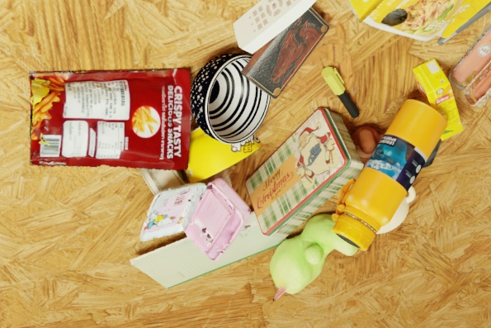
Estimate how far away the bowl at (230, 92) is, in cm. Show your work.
Edges: (231, 53), (231, 144)
True span ≈ 12.2 cm
Span in the image = 144 - 53 = 91 px
Focal length ≈ 760 px
Distance = focal length * true span / span in the image = 760 * 12.2 / 91 = 101.9 cm
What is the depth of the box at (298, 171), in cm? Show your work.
Edges: (258, 221), (348, 131)
True span ≈ 20.0 cm
Span in the image = sqrt((348 - 258)^2 + (221 - 131)^2) = 127 px
Distance = focal length * true span / span in the image = 760 * 20.0 / 127 = 119.7 cm
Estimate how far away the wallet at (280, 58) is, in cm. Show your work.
Edges: (315, 10), (258, 86)
True span ≈ 12.4 cm
Span in the image = sqrt((315 - 258)^2 + (86 - 10)^2) = 95 px
Distance = focal length * true span / span in the image = 760 * 12.4 / 95 = 99.2 cm
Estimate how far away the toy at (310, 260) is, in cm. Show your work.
Edges: (273, 299), (354, 245)
True span ≈ 17.9 cm
Span in the image = sqrt((354 - 273)^2 + (299 - 245)^2) = 97 px
Distance = focal length * true span / span in the image = 760 * 17.9 / 97 = 140.2 cm
